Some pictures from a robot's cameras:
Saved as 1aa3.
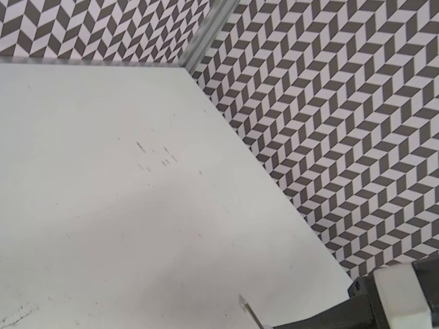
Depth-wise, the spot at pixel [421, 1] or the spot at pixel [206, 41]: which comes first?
The spot at pixel [421, 1] is nearer the lens.
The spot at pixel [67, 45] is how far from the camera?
54.8 centimetres from the camera.
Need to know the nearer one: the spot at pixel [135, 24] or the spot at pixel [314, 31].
The spot at pixel [135, 24].
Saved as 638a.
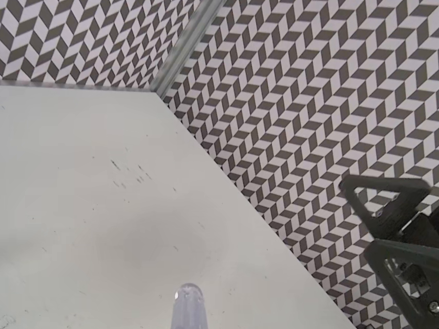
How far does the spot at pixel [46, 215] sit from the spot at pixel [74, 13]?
They're about 30.7 centimetres apart.
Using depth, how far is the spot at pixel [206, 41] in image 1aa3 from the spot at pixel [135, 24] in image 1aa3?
The distance is about 23.6 centimetres.
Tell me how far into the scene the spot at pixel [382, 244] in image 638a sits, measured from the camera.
It's roughly 26.3 centimetres from the lens.
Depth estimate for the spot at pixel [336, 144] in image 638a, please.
That's 78.0 centimetres.
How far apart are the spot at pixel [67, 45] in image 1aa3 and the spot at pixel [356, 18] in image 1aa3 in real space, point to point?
Estimated: 51.6 centimetres.
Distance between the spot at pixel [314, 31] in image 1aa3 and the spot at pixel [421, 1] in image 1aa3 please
Roughly 16.7 centimetres in a straight line.
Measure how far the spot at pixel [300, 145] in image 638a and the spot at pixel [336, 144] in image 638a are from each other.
They're about 7.0 centimetres apart.
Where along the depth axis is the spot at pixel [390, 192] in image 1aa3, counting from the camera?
Depth: 75.2 centimetres.
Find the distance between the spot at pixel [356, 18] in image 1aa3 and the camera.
Approximately 73.1 centimetres.
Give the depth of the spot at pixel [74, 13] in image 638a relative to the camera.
Roughly 53.6 centimetres from the viewpoint.
